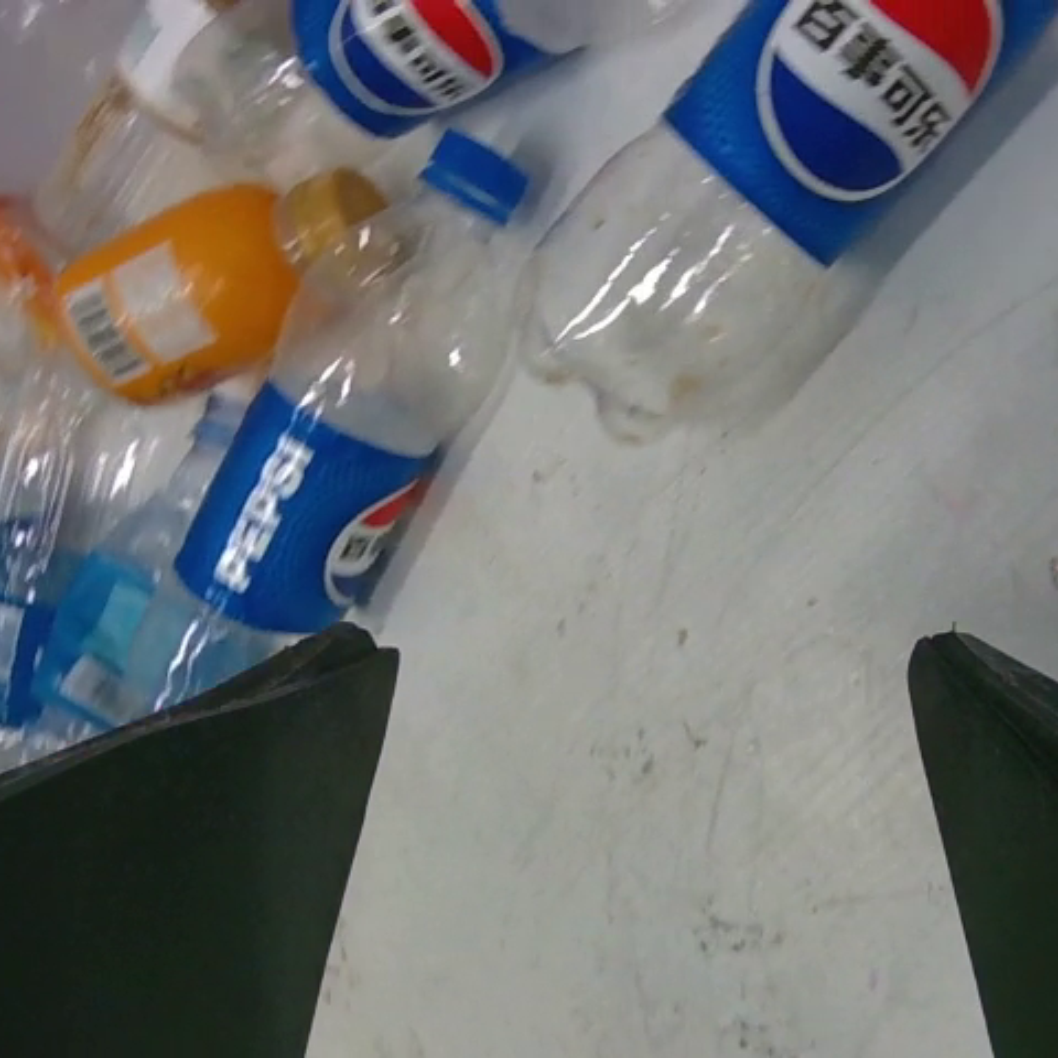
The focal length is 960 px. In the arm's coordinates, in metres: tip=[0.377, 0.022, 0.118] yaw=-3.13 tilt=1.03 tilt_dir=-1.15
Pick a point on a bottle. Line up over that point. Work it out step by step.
Bottle: at (170, 298)
Where the gripper would land: (903, 610)
Error right in the image ≈ -0.233 m
Error up in the image ≈ 0.102 m
Image right, in the arm's axes = (cos(yaw), sin(yaw)) = (cos(-3.13), sin(-3.13)) = (-1.000, -0.012)
Image up, in the arm's axes = (-sin(yaw), cos(yaw)) = (0.012, -1.000)
Move = error right · image right + error up · image up = -0.233 · (-1.000, -0.012) + 0.102 · (0.012, -1.000) = (0.234, -0.099) m
New position = tip + move = (0.377, 0.022) + (0.234, -0.099) = (0.611, -0.077) m
Length of the move = √(0.234² + (-0.099)²) = 0.254 m
Already lined up (within 0.02 m)? 0.254 ≥ 0.02, so no
